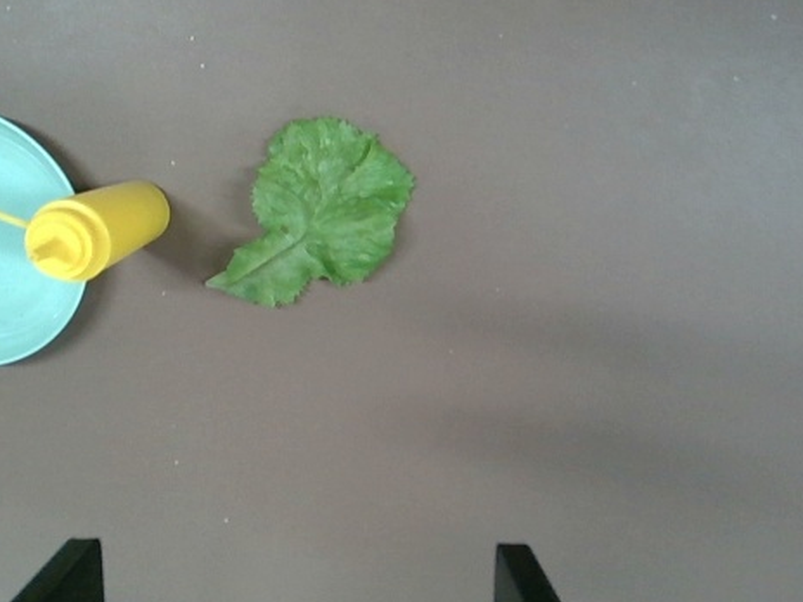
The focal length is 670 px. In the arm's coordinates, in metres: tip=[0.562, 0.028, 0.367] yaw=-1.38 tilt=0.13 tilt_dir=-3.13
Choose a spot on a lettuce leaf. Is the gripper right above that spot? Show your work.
Lettuce leaf: pixel (331, 191)
Going straight down, the gripper lands at: (340, 279)
Gap right in the image ≈ -0.005 m
Gap up in the image ≈ 0.068 m
Image right, in the arm's axes = (cos(yaw), sin(yaw)) = (cos(-1.38), sin(-1.38)) = (0.190, -0.982)
Image up, in the arm's axes = (-sin(yaw), cos(yaw)) = (0.982, 0.190)
Move = gap right × image right + gap up × image up = -0.005 × (0.190, -0.982) + 0.068 × (0.982, 0.190) = (0.066, 0.018) m
Goal = tip + move = (0.562, 0.028) + (0.066, 0.018) = (0.628, 0.046) m
Length of the move = √(0.066² + 0.018²) = 0.068 m
Lined up (within 0.02 m)? 0.068 ≥ 0.02, so no
